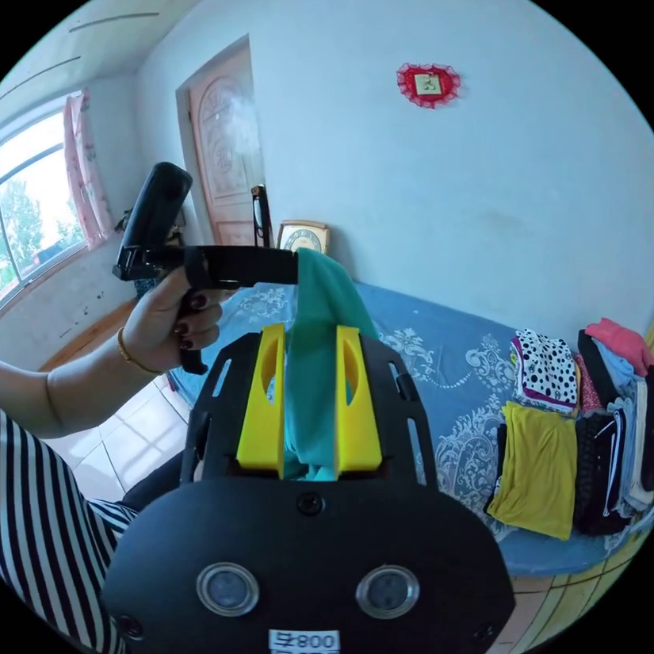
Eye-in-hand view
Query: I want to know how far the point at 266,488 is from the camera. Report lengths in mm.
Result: I'd say 46 millimetres.
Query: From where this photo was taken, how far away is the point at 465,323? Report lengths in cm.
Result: Close to 107.6 centimetres.
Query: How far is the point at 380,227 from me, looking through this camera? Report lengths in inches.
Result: About 46.6 inches.
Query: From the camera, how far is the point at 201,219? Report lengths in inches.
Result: Close to 81.9 inches.
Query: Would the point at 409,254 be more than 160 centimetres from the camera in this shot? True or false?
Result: False.
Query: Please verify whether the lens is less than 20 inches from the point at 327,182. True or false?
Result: False.
